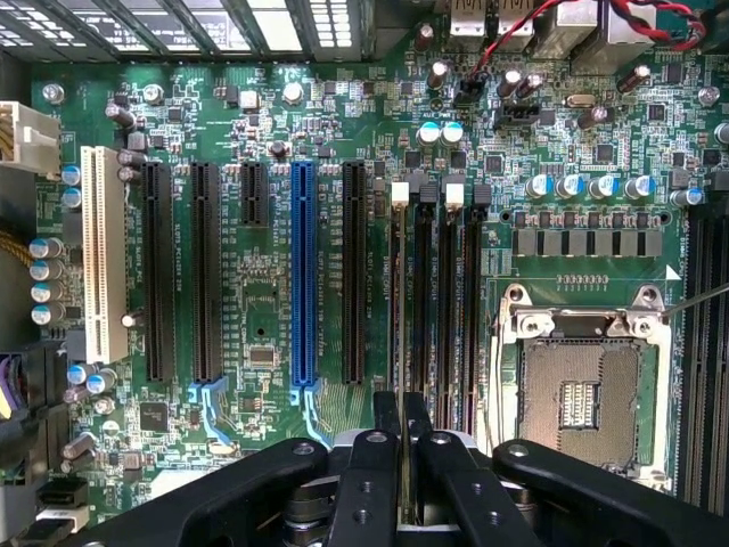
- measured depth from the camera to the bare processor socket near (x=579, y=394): 18.9 cm
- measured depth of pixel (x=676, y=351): 18.9 cm
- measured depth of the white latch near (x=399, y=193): 16.9 cm
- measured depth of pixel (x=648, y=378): 18.9 cm
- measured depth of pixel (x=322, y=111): 18.6 cm
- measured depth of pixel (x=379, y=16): 17.4 cm
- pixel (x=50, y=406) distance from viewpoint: 18.0 cm
